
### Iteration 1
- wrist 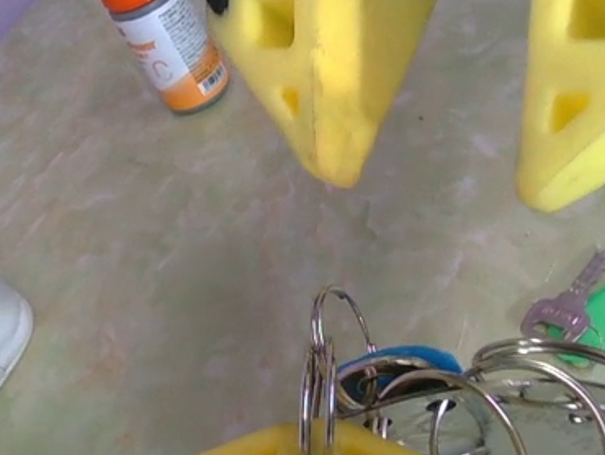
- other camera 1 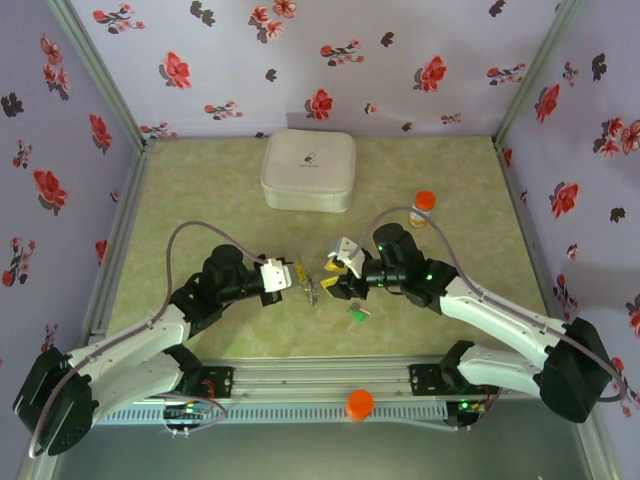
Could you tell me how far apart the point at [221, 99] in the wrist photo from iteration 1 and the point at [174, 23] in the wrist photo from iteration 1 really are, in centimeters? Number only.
6.8
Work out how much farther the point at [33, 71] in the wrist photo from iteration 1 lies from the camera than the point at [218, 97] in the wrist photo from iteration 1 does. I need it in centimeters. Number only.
14.9

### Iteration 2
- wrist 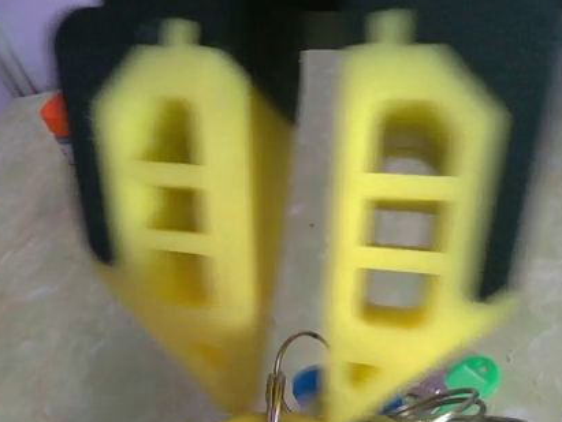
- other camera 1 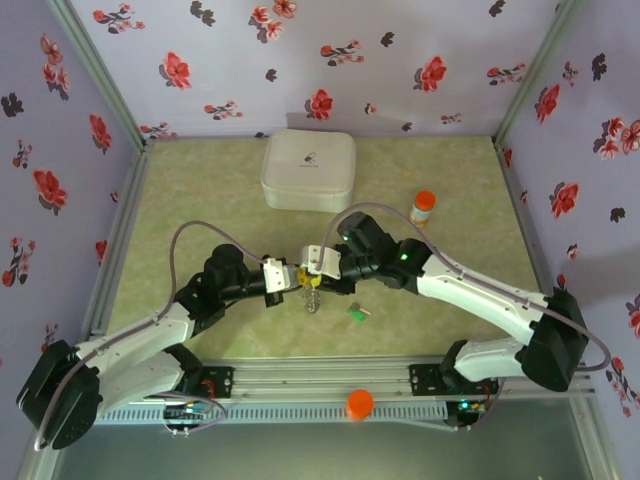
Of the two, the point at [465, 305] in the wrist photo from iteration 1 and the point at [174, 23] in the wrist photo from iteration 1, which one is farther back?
point at [174, 23] in the wrist photo from iteration 1
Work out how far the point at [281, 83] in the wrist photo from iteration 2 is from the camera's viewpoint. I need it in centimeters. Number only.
10.1

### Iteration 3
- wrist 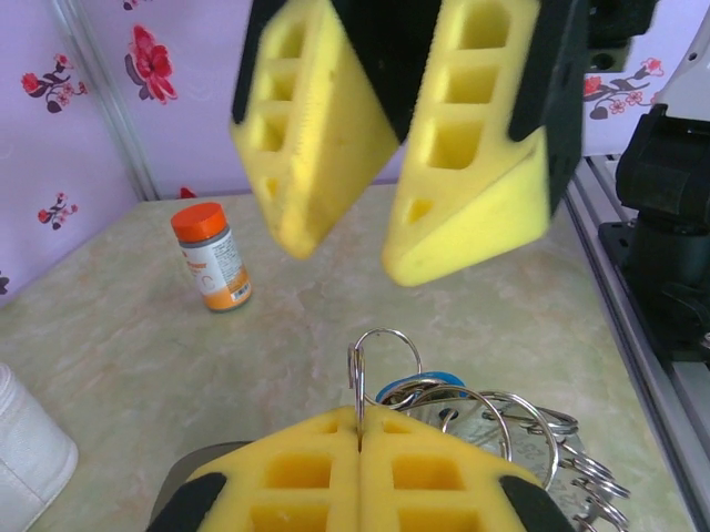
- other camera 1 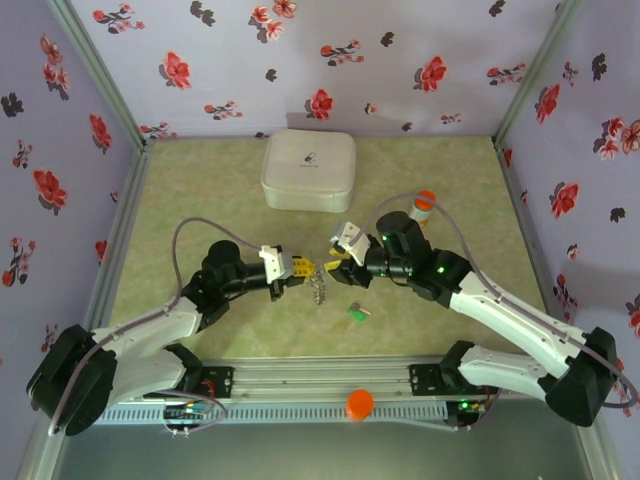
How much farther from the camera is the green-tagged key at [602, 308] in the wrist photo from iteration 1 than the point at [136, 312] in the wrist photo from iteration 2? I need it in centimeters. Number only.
17.8
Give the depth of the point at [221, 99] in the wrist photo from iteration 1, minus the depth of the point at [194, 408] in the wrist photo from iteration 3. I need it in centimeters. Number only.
10.9
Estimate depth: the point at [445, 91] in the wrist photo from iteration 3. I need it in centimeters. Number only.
8.8
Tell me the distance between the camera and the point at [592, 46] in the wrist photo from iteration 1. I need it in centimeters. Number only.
8.2
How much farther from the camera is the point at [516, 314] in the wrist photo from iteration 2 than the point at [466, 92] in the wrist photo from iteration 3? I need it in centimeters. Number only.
20.7
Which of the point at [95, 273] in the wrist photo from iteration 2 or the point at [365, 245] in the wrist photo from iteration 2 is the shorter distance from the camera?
point at [365, 245] in the wrist photo from iteration 2
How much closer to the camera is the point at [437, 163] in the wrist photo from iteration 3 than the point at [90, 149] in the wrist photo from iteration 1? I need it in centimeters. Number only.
40.1
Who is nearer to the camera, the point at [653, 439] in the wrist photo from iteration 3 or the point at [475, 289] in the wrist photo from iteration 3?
point at [653, 439] in the wrist photo from iteration 3
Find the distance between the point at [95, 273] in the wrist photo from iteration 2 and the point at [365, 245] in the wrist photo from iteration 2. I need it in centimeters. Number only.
38.7
